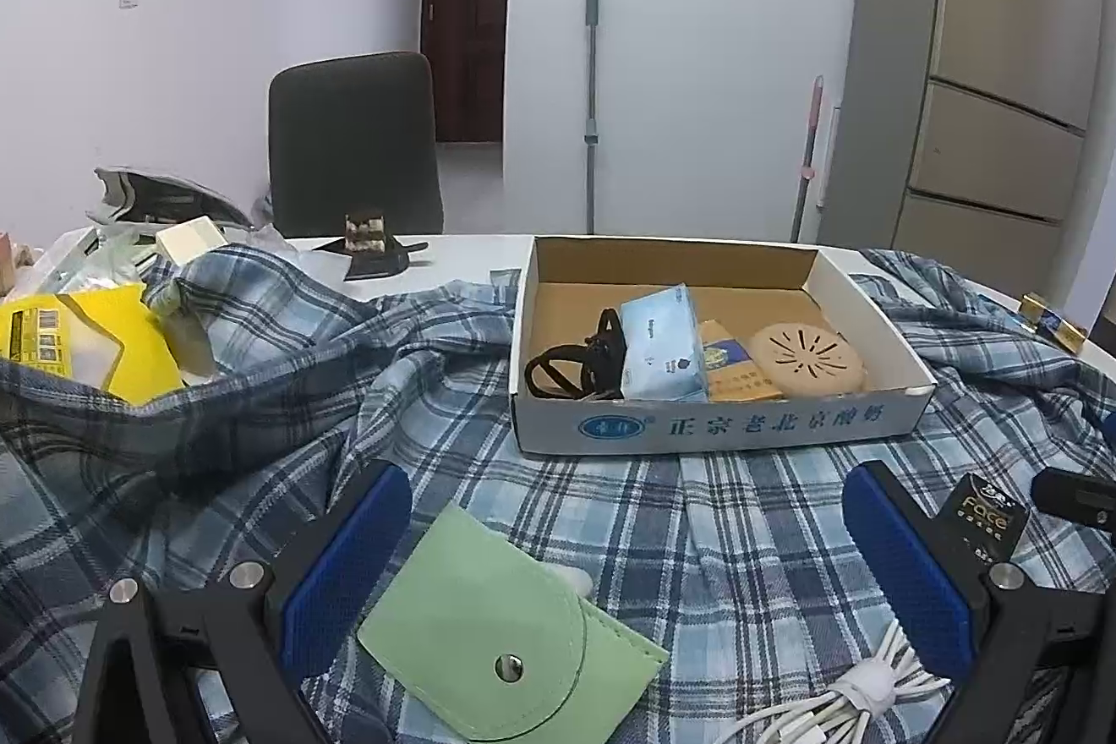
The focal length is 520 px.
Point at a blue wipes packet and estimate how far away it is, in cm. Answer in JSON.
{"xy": [664, 363], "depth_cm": 26.3}
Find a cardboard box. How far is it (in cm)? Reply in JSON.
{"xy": [748, 287], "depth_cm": 42.5}
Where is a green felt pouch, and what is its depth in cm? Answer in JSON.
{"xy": [467, 603], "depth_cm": 14.8}
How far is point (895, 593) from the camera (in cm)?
7.8
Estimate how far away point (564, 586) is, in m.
0.156
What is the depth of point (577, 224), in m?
1.515
